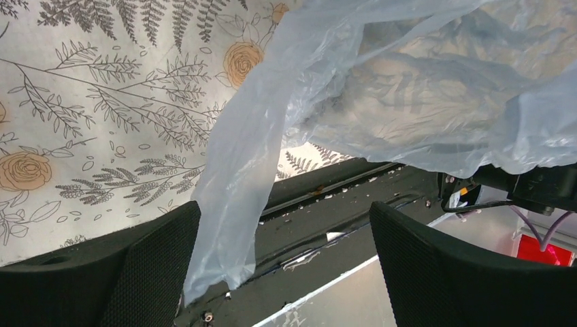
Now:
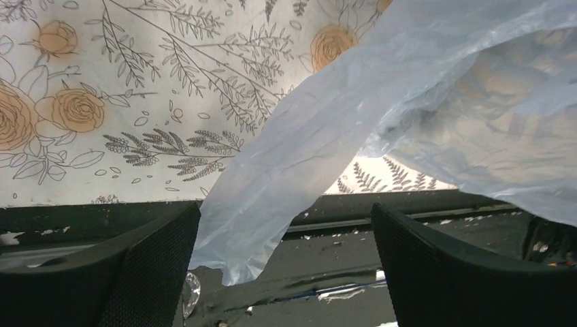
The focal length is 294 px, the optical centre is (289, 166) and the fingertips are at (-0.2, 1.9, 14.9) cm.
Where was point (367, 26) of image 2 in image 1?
[267, 37]
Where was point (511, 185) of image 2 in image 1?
[402, 149]
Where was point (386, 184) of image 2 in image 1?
[316, 162]
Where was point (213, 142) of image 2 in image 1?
[159, 166]
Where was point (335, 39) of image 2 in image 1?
[243, 54]
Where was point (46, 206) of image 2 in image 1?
[17, 261]
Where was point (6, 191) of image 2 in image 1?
out of view
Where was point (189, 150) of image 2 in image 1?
[139, 178]
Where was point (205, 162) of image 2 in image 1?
[156, 185]
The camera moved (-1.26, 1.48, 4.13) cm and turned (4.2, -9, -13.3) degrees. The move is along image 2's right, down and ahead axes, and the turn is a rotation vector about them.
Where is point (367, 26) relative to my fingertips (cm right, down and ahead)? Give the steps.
Match in image 1: (267, 37)
Lens distortion: small
With the camera's turn undone = (267, 37) rotated by (-4.2, 9, 13.3) degrees = (340, 65)
Shift in y = 65 - 26 = 39 px
Pixels from centre = 65 - 166 = -101 px
Depth = (focal length * move down - pixels from centre * move ahead) / shift = (294 * 1.48 - (-101) * 4.13) / 39 = (435.12 - (-417.13)) / 39 = 852.25 / 39 = 21.9 cm
Right of the camera = (x - centre x) * depth / focal length = (367 - 289) * 21.9 / 294 = 5.8 cm
Down from the camera = (y - centre y) * depth / focal length = (26 - 166) * 21.9 / 294 = -10.4 cm
Offset = (right, down, depth) - fingertips = (5.8, -10.4, 21.9) - (-0.2, 1.9, 14.9) = (6.0, -12.3, 7.0) cm
Between the fingers? no
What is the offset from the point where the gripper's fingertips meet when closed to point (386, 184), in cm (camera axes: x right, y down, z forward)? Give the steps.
Match in image 1: (316, 162)
Lens distortion: small
With the camera's turn undone = (316, 162) rotated by (-4.2, 9, 13.3) degrees = (361, 196)
Shift in x = 361 - 386 = -25 px
Pixels from centre = 361 - 289 = 72 px
Depth = (focal length * move right - pixels from centre * move ahead) / shift = (294 * (-1.26) - 72 * 4.13) / (-25) = (-370.44 - 297.36) / (-25) = -667.8 / (-25) = 26.7 cm
Right of the camera = (x - centre x) * depth / focal length = (386 - 289) * 26.7 / 294 = 8.8 cm
Down from the camera = (y - centre y) * depth / focal length = (184 - 166) * 26.7 / 294 = 1.6 cm
Offset = (right, down, depth) - fingertips = (8.8, 1.6, 26.7) - (-0.2, 1.9, 14.9) = (9.0, -0.3, 11.8) cm
Between the fingers? no
